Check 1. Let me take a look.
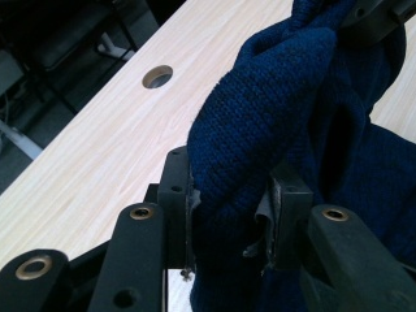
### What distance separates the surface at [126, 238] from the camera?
0.062 m

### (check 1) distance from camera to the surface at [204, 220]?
0.083 m

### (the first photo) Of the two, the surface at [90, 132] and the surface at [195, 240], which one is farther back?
The surface at [90, 132]

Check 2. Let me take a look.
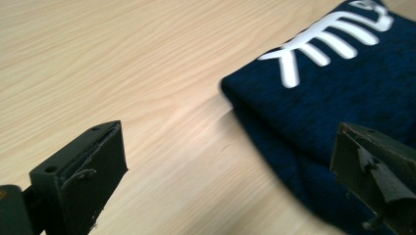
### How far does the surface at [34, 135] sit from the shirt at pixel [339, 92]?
0.251 m

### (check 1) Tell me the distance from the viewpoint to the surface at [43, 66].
1.082 m

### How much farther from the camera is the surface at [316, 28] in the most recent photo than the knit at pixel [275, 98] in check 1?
0.110 m

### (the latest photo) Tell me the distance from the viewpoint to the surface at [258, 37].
0.248 m

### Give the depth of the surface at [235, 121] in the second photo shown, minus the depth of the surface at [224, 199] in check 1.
0.103 m

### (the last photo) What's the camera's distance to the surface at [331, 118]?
0.147 m

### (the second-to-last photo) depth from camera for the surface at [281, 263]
0.082 m

